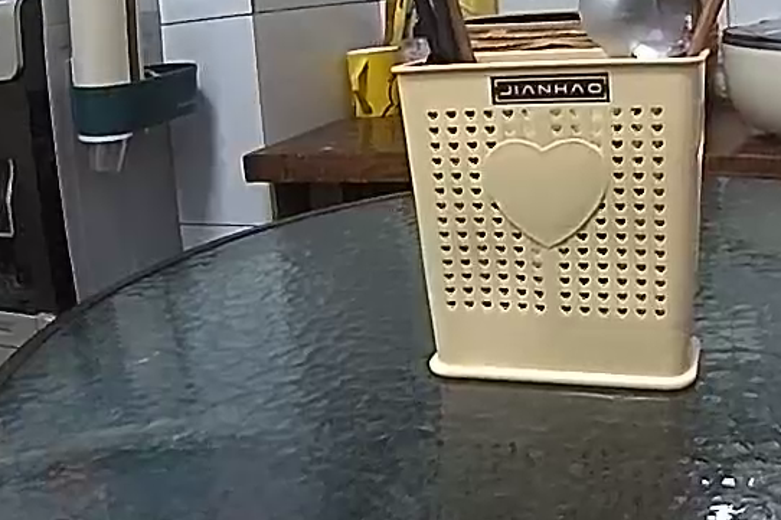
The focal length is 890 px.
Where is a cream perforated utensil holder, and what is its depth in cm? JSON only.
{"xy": [552, 173], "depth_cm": 40.1}
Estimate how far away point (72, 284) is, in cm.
108.3
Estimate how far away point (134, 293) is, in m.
0.631
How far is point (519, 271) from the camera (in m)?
0.425
